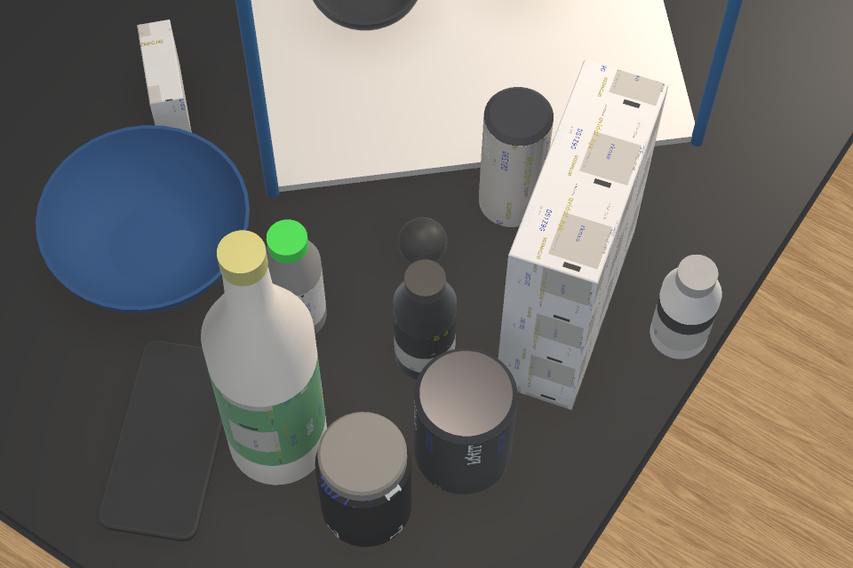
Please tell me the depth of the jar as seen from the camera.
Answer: Roughly 115cm from the viewpoint.
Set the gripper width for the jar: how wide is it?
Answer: It's about 7cm across.
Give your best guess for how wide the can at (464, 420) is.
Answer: Something like 7cm.
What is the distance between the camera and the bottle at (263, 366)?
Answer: 109cm from the camera.
